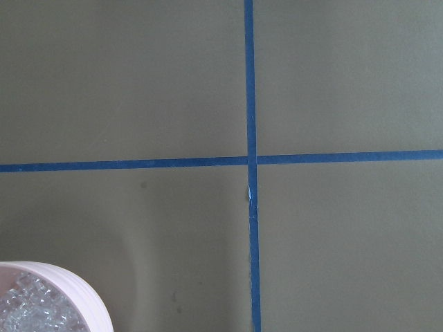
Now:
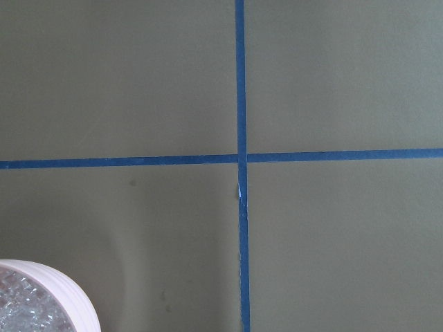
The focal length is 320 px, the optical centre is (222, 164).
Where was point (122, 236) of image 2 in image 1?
[133, 237]
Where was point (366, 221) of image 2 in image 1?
[377, 223]
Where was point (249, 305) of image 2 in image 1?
[260, 306]
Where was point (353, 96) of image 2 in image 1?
[363, 97]
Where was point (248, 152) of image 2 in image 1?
[258, 154]
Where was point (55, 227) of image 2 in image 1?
[68, 229]
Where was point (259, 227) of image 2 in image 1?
[270, 228]
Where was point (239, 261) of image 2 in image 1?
[250, 263]
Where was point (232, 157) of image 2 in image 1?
[242, 159]
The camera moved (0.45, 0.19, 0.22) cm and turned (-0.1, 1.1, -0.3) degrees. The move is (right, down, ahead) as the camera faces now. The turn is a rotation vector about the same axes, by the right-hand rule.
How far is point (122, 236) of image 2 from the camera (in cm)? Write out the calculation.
Match in image 1: (133, 237)
Lens distortion: small
Corrected for the turn = (133, 237) rotated by (0.1, -1.1, 0.3) degrees = (126, 236)
Parallax in x = 126 − 122 = 4 px, too small to triangulate
Estimated depth ≈ 37.7 cm
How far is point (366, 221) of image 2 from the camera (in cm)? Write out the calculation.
Match in image 1: (377, 223)
Lens distortion: small
Corrected for the turn = (377, 223) rotated by (0.1, -1.1, 0.3) degrees = (369, 223)
Parallax in x = 369 − 366 = 3 px, too small to triangulate
Estimated depth ≈ 35.2 cm
